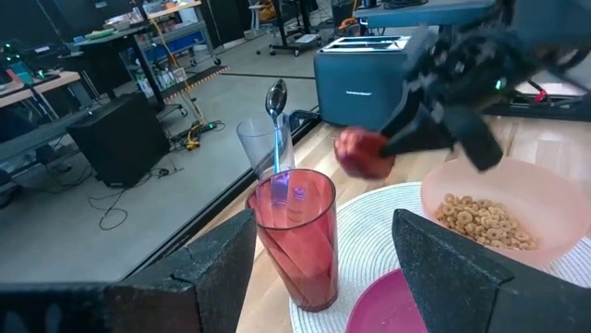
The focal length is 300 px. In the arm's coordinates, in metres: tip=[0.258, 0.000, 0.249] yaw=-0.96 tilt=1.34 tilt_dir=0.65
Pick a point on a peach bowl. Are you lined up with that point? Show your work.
Peach bowl: at (542, 198)
Where the gripper would land if it went straight down: below the picture
Offset right in the picture ≈ 0.276 m
Offset up in the picture ≈ 0.220 m
Picture right, in the arm's axes = (cos(yaw), sin(yaw)) = (cos(-0.96), sin(-0.96)) = (0.574, -0.819)
Picture up, in the arm's axes = (-sin(yaw), cos(yaw)) = (0.819, 0.574)
Move = offset right × picture right + offset up × picture up = 0.276 × (0.574, -0.819) + 0.220 × (0.819, 0.574) = (0.339, -0.100) m
New position = tip + move = (0.258, 0.000) + (0.339, -0.100) = (0.597, -0.100) m
Length of the move = √(0.339² + (-0.100)²) = 0.353 m
Lined up (within 0.02 m)? 0.353 ≥ 0.02, so no
